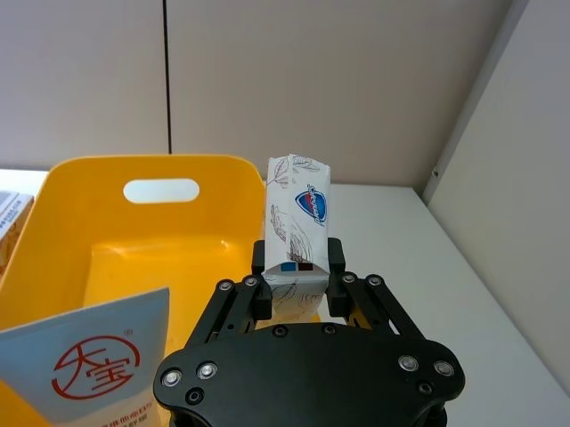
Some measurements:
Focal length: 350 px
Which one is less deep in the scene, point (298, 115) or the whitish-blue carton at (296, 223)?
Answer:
the whitish-blue carton at (296, 223)
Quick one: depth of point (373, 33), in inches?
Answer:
16 in
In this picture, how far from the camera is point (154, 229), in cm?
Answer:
40 cm
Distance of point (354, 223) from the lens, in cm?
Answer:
49 cm
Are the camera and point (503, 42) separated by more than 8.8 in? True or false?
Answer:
true
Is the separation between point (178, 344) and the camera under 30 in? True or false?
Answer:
true
